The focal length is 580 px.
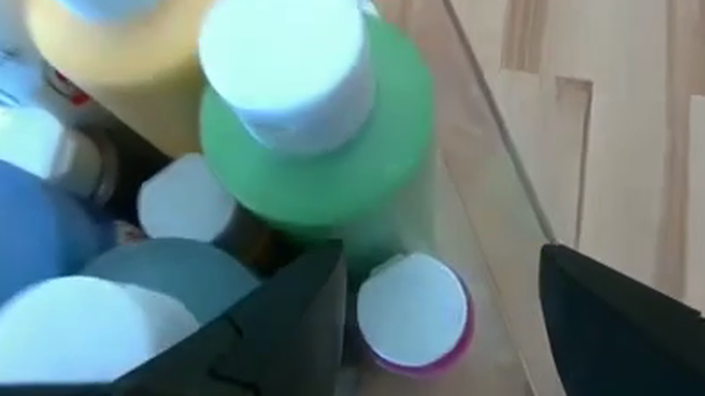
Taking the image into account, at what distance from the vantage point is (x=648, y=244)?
238mm

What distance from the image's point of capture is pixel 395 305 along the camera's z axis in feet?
0.47

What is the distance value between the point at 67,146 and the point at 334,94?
104mm

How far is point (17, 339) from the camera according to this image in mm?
87

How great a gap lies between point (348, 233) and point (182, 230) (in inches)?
2.09

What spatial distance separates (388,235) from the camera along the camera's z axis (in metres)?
0.14

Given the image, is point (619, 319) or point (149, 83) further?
point (149, 83)

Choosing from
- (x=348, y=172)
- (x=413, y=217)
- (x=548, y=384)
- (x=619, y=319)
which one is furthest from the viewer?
(x=548, y=384)

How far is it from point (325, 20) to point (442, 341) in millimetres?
84

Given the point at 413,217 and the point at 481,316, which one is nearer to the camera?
the point at 413,217

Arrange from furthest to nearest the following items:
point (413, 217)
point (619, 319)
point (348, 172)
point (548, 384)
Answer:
point (548, 384), point (413, 217), point (348, 172), point (619, 319)

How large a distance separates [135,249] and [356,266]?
52mm

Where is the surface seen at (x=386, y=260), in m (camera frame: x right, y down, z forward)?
(0.009, 0.016, 0.150)

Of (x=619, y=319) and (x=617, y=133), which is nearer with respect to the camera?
(x=619, y=319)

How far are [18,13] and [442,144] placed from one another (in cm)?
17.1

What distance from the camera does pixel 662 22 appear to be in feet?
0.87

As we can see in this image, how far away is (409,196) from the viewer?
0.407ft

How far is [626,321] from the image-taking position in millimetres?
74

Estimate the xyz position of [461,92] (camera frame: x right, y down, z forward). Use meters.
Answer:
(0.052, -0.050, 0.268)

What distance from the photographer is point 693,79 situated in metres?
0.26

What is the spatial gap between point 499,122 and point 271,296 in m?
0.20

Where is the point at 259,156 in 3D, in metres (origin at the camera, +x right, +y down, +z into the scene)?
(-0.018, -0.008, 0.114)

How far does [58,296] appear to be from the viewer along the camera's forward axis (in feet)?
0.29
